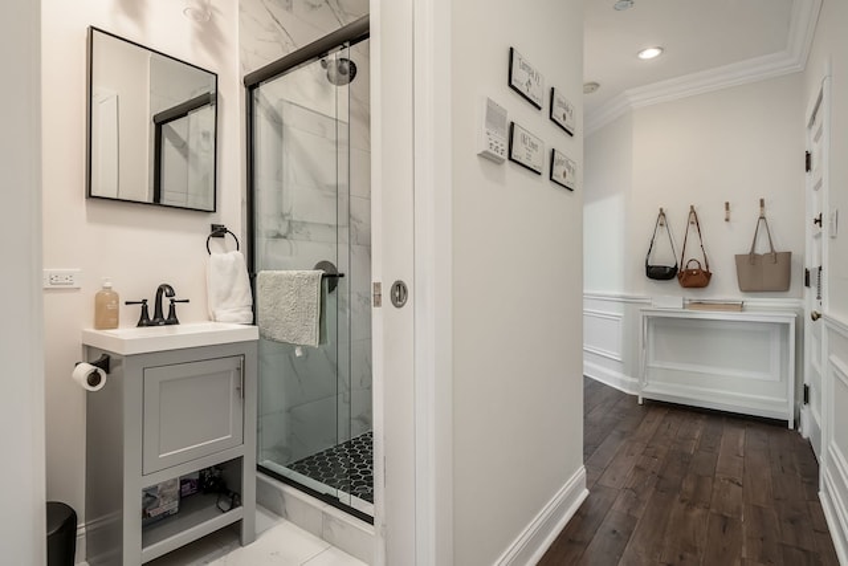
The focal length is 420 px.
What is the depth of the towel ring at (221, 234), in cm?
210.4
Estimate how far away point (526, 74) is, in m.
1.513
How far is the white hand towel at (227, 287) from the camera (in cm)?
203.7
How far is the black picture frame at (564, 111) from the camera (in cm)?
181.9
